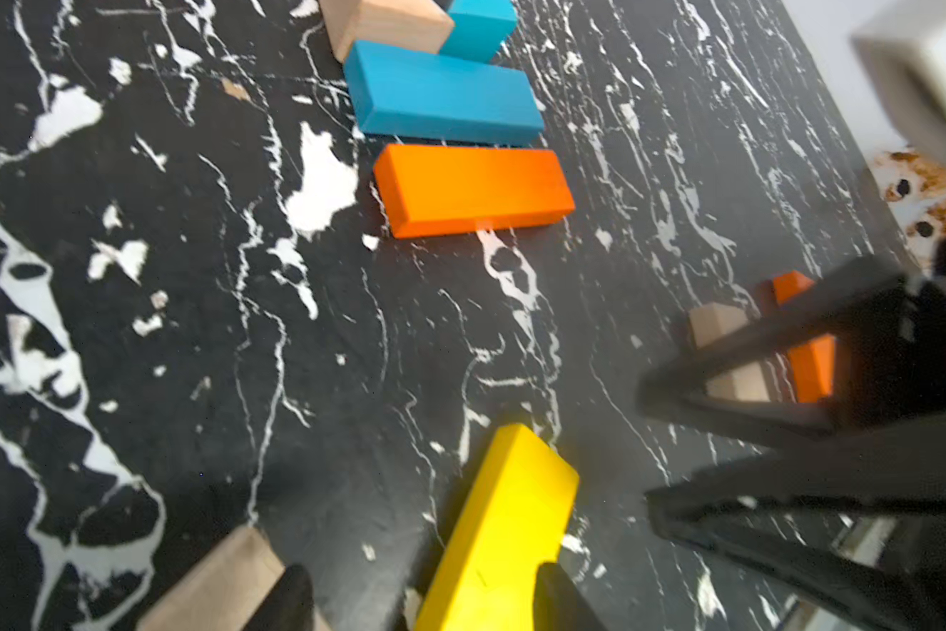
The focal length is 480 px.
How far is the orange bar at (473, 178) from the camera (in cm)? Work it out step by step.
Actual size: about 3.2 cm
Edge pixels: (470, 147), (478, 230)
Size in the image = sqrt((478 - 470)^2 + (230 - 147)^2) = 83 px
Distance from the camera = focal length * actual size / size in the image = 480 * 3.2 / 83 = 18.5 cm
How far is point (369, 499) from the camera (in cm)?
14.4
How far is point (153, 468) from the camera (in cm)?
12.0
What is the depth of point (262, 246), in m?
0.152
